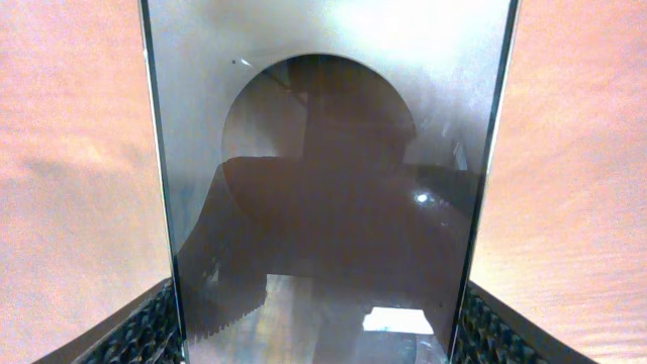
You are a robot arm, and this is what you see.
Q: What's the camera's distance to the point at (x=578, y=68)?
A: 9.0 inches
B: 17.5 inches
A: A
Q: How far from the camera would you say the point at (x=96, y=28) is?
A: 5.2 inches
B: 8.2 inches
A: B
Q: Give me the range from the camera to the point at (x=1, y=154).
A: 8.0 inches
B: 0.8 inches
C: 3.6 inches
D: 1.7 inches
A: A
Q: depth of the point at (x=218, y=320)
A: 2.1 inches
B: 3.6 inches
C: 1.3 inches
A: B
Q: What distance is there between the point at (x=588, y=65) and the point at (x=1, y=154)?
A: 3.4 inches
B: 15.5 inches
C: 7.3 inches
D: 33.2 inches
A: B
Q: Quick sanity check: the point at (x=570, y=86) more than 6.7 inches out from the camera?
A: No
B: Yes
A: B
Q: How far does the point at (x=588, y=65) lie from the point of view of this shot?
A: 13.6 inches
B: 9.1 inches
A: B
Q: How far does the point at (x=116, y=122) lie from the point of view of this shot?
A: 4.4 inches
B: 1.3 inches
C: 2.4 inches
D: 8.2 inches
A: D
